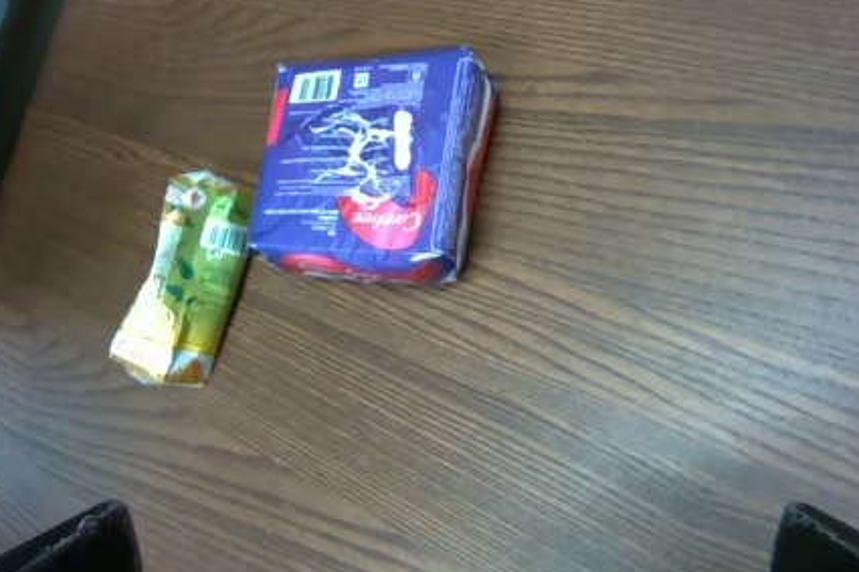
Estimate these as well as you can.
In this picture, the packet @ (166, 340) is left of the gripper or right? left
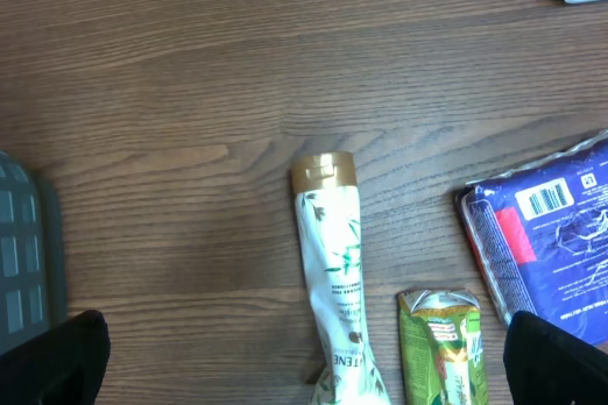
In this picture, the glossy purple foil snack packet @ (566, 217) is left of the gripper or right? right
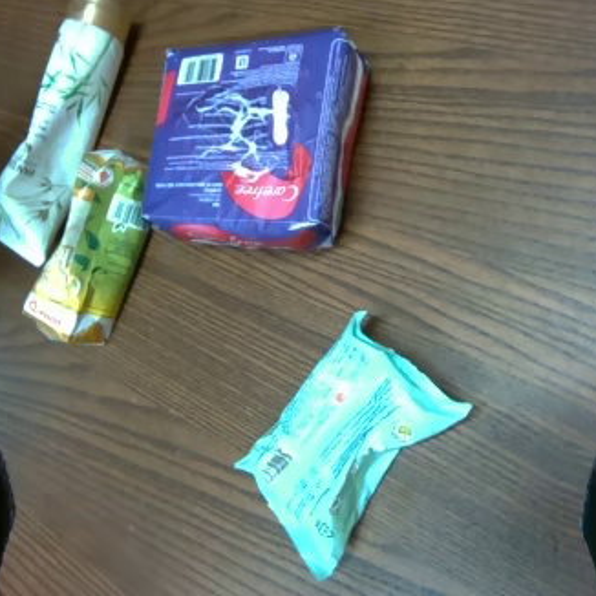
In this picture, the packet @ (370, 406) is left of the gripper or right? right
